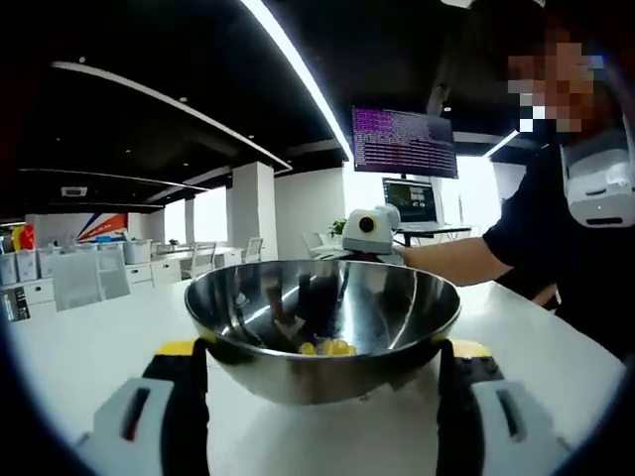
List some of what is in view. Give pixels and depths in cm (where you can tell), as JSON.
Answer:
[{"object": "bare forearm", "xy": [446, 263], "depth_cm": 33.7}, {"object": "stainless steel bowl", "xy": [322, 322], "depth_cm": 20.2}, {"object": "white table", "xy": [89, 337]}, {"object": "wall screen", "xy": [405, 142], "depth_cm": 91.1}]

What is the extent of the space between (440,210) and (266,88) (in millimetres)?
4297

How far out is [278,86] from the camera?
2.173m

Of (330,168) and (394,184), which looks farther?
(330,168)

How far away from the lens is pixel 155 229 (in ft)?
17.429

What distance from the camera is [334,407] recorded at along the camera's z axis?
162 millimetres

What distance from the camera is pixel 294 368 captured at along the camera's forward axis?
6.4 cm

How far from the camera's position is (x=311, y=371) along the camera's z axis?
0.064m

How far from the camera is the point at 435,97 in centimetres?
234.1

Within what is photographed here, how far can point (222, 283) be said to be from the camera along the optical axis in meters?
0.167

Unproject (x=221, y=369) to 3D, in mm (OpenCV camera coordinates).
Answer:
(-139, 172, 219)

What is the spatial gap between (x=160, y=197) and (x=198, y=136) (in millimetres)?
3776

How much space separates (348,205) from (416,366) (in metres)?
4.739

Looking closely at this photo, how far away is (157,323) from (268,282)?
0.366 m

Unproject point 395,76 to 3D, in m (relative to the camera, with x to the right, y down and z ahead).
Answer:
(0.954, -2.245, 2.071)

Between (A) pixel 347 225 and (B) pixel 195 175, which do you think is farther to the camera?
(B) pixel 195 175

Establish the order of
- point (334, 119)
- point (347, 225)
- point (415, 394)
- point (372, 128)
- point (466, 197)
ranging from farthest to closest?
point (466, 197), point (334, 119), point (372, 128), point (347, 225), point (415, 394)

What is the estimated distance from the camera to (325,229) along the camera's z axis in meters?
4.861
